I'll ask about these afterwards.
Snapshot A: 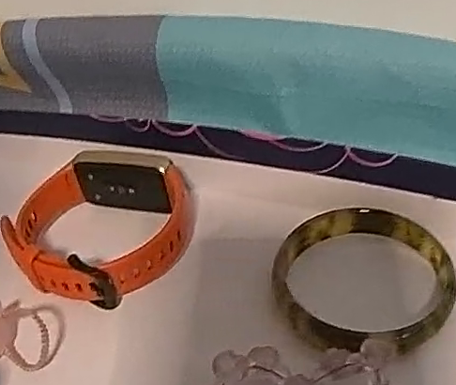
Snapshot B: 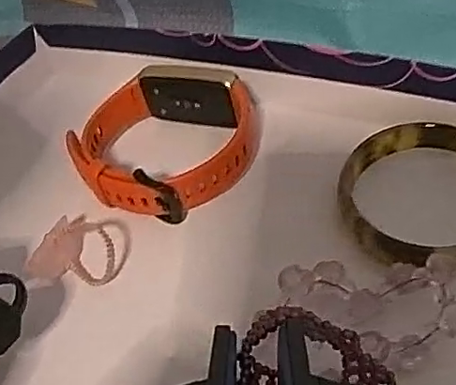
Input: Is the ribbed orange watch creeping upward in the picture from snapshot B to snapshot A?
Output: no
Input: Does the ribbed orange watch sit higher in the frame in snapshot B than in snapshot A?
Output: yes
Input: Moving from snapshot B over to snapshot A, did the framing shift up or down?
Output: up
